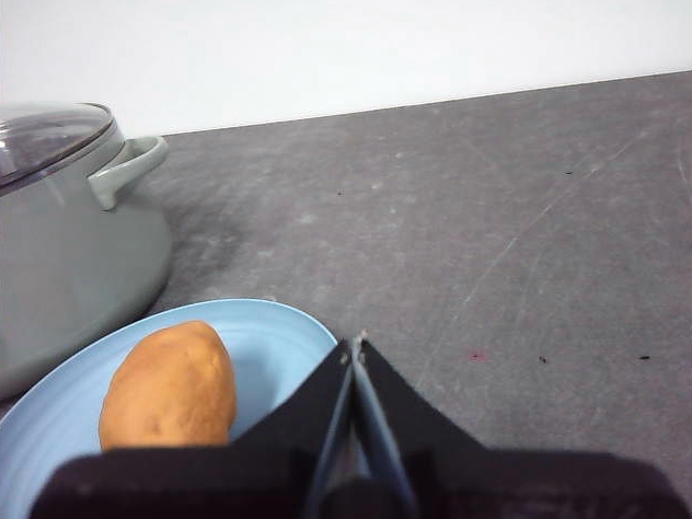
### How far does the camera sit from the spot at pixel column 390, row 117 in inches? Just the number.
27.9

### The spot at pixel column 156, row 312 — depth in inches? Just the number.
15.5

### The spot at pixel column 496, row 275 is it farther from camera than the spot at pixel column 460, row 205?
Nope

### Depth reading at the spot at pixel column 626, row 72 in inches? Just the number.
26.0

